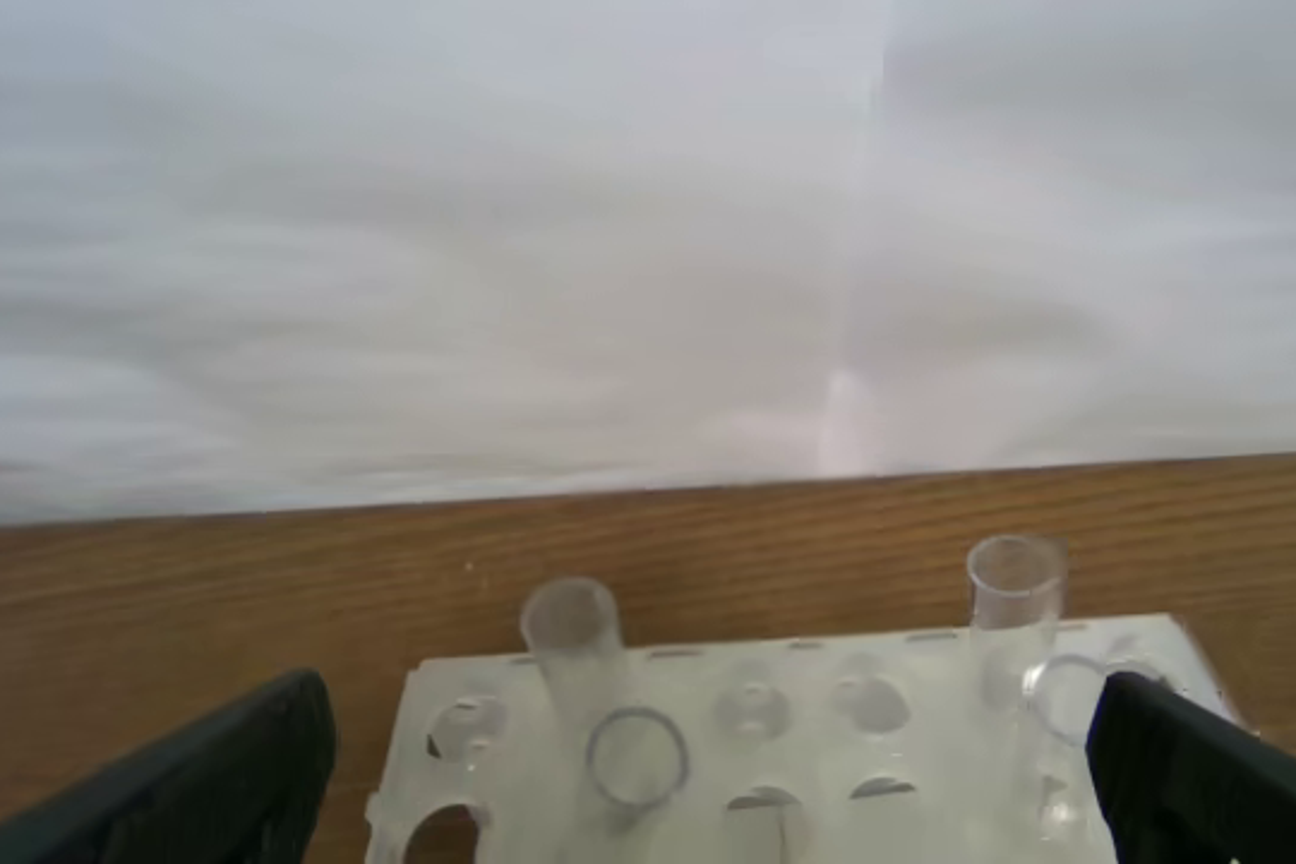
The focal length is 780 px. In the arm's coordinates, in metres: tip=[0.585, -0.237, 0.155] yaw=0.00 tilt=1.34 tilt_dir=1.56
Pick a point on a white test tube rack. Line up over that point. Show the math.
White test tube rack: pixel (795, 723)
Spot straight below the gripper: below the picture
Offset right in the picture ≈ 0.017 m
Offset up in the picture ≈ 0.037 m
Picture right, in the arm's axes = (cos(yaw), sin(yaw)) = (cos(0.00), sin(0.00)) = (1.000, 0.000)
Picture up, in the arm's axes = (-sin(yaw), cos(yaw)) = (0.000, 1.000)
Move = offset right × picture right + offset up × picture up = 0.017 × (1.000, 0.000) + 0.037 × (0.000, 1.000) = (0.017, 0.037) m
Goal = tip + move = (0.585, -0.237) + (0.017, 0.037) = (0.602, -0.200) m
Distance to move = √(0.017² + 0.037²) = 0.041 m
Lined up before the move (within 0.02 m)? 0.041 ≥ 0.02, so no
